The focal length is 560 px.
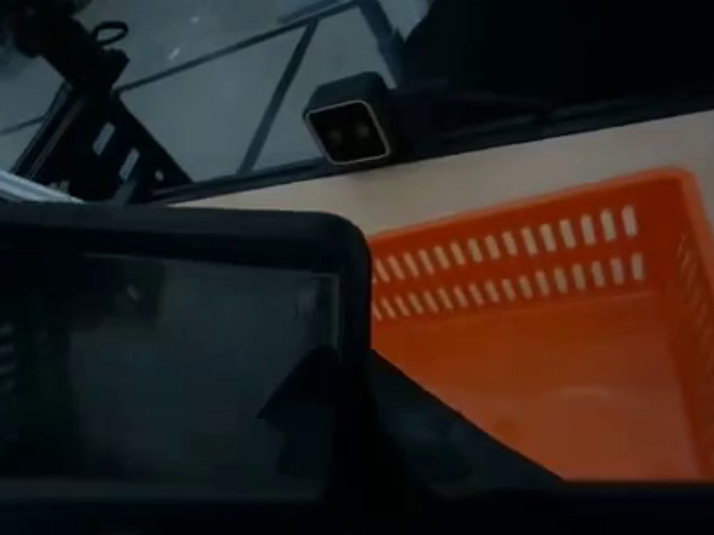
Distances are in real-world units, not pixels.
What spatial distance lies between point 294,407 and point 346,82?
0.295 metres

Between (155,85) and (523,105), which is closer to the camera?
(523,105)

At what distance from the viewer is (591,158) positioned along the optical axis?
0.964 feet

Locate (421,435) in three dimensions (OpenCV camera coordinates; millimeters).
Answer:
(8, 21, 70)

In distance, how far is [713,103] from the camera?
0.929ft

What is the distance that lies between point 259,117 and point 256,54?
0.456m

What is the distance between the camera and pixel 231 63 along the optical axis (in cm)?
236.1

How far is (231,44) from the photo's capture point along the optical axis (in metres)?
2.460

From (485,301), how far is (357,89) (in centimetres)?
15.0

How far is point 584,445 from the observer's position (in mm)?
216

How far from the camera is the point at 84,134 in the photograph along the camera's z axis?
2.129 ft

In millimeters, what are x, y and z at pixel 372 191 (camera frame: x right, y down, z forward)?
(9, -47, 353)

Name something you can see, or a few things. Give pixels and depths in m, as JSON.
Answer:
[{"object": "basket", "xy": [85, 362], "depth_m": 0.145}]

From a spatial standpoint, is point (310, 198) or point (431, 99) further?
point (310, 198)

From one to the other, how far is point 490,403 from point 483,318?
0.136 ft

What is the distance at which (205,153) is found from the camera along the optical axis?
2.024m

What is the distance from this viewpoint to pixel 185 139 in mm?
2168

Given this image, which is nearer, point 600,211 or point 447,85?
point 600,211
